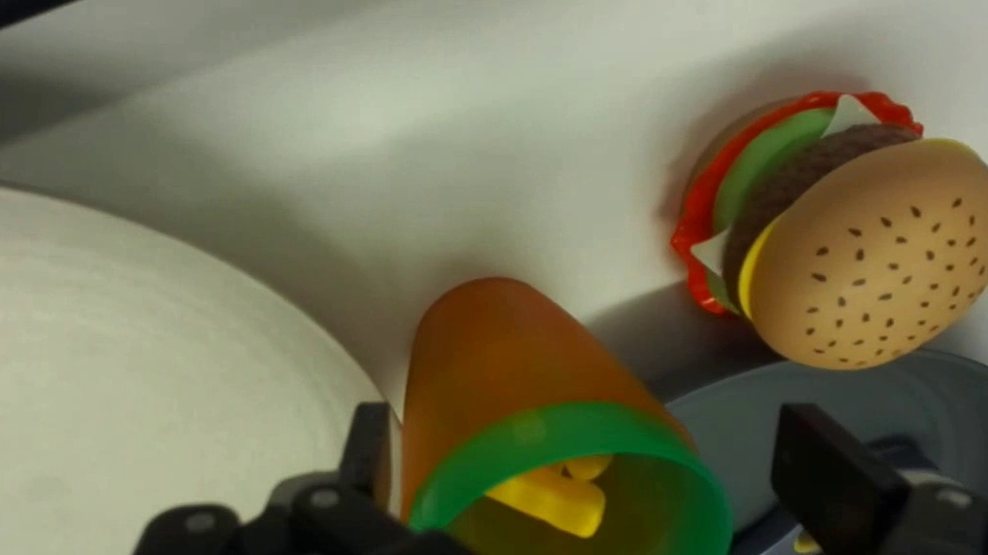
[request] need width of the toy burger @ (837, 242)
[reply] 0.077 m.
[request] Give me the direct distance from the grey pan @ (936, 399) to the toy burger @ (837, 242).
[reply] 0.147 m.
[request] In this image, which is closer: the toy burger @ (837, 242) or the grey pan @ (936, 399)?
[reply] The toy burger.
